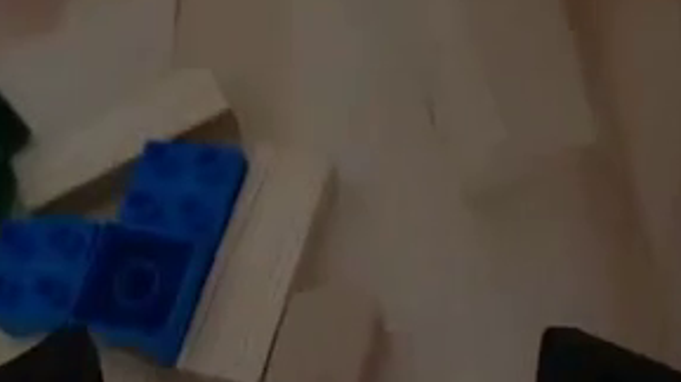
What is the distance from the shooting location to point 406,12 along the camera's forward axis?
0.891 feet

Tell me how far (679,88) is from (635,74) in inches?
0.52

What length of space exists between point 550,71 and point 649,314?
0.084 m

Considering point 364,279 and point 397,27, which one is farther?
point 397,27

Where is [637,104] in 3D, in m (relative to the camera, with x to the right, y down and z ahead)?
(0.088, -0.025, 0.240)

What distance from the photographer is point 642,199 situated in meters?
0.223

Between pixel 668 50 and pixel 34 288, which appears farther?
pixel 668 50

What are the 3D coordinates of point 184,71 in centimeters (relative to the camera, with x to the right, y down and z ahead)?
(-5.2, -4.0, 25.4)

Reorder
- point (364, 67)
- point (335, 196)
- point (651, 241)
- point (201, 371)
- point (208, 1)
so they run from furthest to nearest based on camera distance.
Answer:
point (208, 1)
point (364, 67)
point (335, 196)
point (651, 241)
point (201, 371)

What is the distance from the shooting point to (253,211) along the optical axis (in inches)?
8.65

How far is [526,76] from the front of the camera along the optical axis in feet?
0.822

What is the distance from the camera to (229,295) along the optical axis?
0.206 meters

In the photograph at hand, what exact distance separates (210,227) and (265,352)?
3.9 centimetres

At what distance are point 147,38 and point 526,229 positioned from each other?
0.154m

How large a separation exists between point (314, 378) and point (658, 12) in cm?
16.2

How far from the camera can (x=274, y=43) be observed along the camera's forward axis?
27.3cm

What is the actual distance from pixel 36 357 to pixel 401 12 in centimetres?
20.9

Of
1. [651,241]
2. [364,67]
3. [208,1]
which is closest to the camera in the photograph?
[651,241]

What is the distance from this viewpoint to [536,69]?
0.824ft

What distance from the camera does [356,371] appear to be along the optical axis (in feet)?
0.633

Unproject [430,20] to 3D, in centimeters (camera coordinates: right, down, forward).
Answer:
(2.9, -5.8, 26.8)

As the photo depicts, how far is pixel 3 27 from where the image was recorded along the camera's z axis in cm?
29.8
